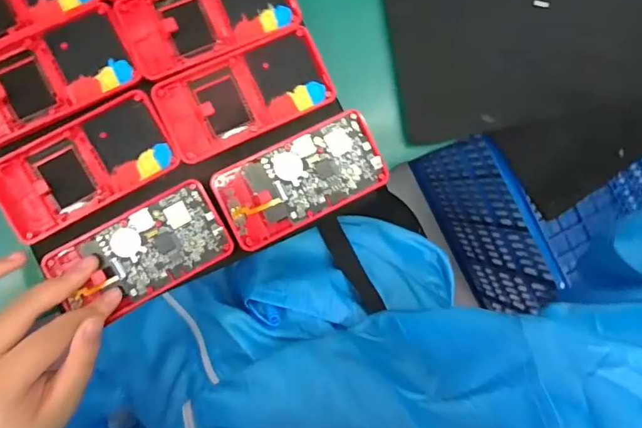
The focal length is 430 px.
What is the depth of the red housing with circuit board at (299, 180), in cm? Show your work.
Edge pixels: (225, 217), (376, 144)
Real span ≈ 12.3 cm
Span in pixels = √((376 - 225)² + (217 - 144)²) = 168 px
Distance = focal length × real span / span in pixels = 430 × 12.3 / 168 = 31.5 cm
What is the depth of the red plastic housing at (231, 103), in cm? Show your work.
Edge pixels: (165, 127), (321, 57)
Real span ≈ 12.4 cm
Span in pixels = √((321 - 165)² + (127 - 57)²) = 171 px
Distance = focal length × real span / span in pixels = 430 × 12.4 / 171 = 31.2 cm
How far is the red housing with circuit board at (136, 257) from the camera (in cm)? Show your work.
Edge pixels: (62, 302), (220, 217)
Real span ≈ 12.7 cm
Span in pixels = √((220 - 62)² + (302 - 217)²) = 179 px
Distance = focal length × real span / span in pixels = 430 × 12.7 / 179 = 30.5 cm
